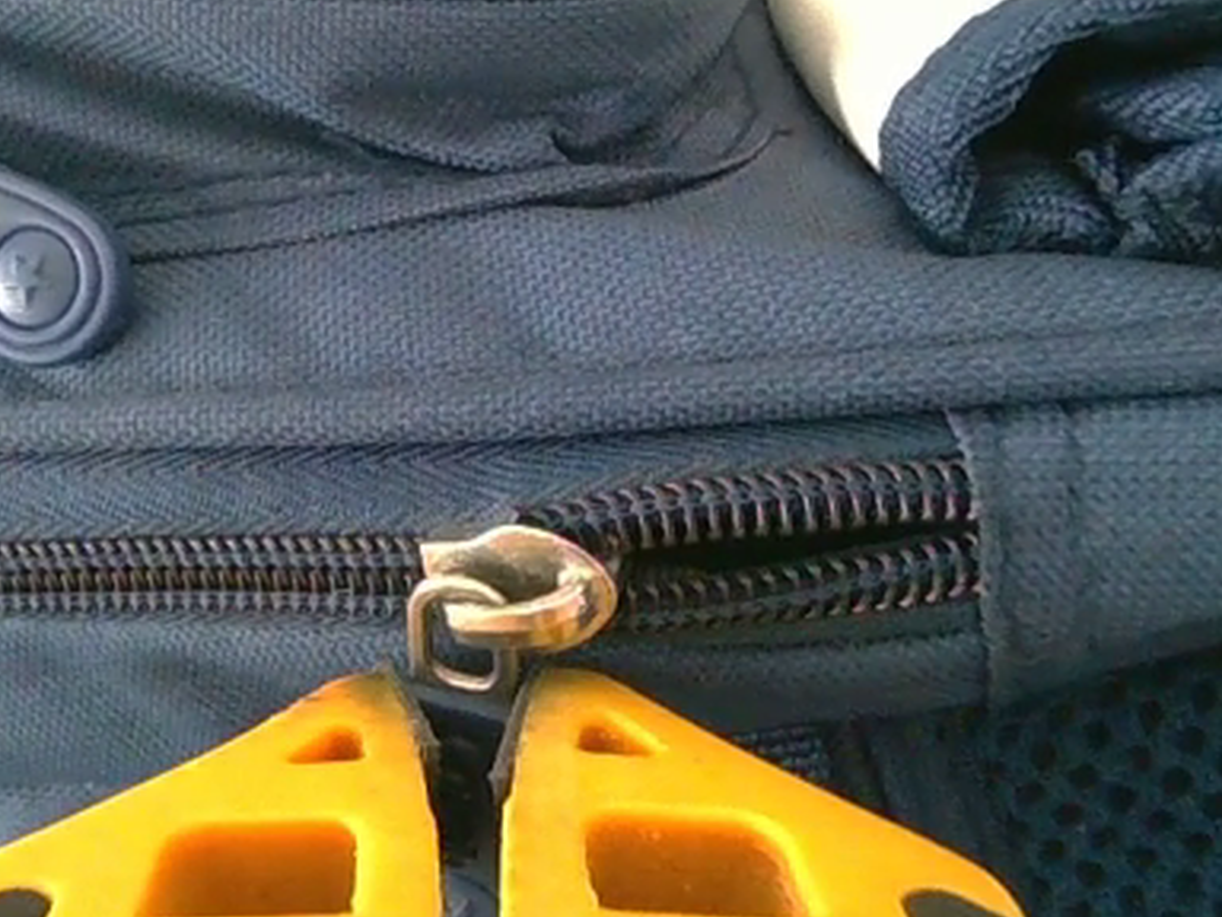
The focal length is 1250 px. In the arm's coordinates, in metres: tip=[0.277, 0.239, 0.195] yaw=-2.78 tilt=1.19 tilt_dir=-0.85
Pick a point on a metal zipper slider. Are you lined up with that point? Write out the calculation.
Metal zipper slider: pixel (517, 590)
Where the gripper would land if lowered vertically: (1033, 912)
Offset right in the image: about 0.006 m, after correcting for the viewing angle (in raw pixels, the point is left of the landing spot)
Offset up in the image: about 0.012 m
Image right, in the arm's axes = (cos(yaw), sin(yaw)) = (cos(-2.78), sin(-2.78)) = (-0.935, -0.354)
Image up, in the arm's axes = (-sin(yaw), cos(yaw)) = (0.354, -0.935)
Move = offset right * image right + offset up * image up = 0.006 * (-0.935, -0.354) + 0.012 * (0.354, -0.935) = (-0.001, -0.013) m
New position = tip + move = (0.277, 0.239) + (-0.001, -0.013) = (0.276, 0.226) m
Length of the move = sqrt((-0.001)^2 + (-0.013)^2) = 0.013 m
Lined up (within 0.02 m)? 0.013 < 0.02, so yes
